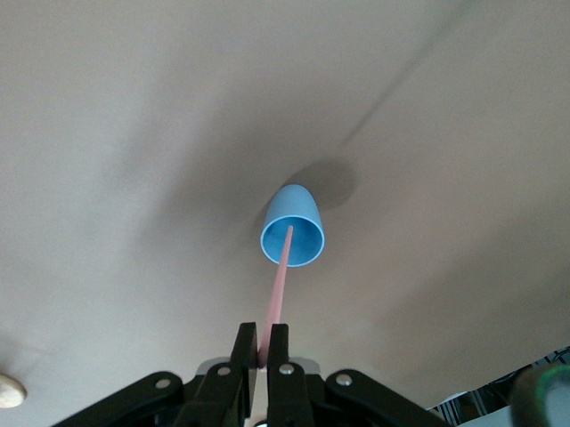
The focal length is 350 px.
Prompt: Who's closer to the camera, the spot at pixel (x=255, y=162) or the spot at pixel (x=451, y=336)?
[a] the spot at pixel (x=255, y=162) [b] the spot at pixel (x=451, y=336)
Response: a

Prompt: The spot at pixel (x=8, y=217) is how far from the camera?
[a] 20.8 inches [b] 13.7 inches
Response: a

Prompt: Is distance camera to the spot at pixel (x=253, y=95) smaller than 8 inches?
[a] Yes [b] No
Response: b

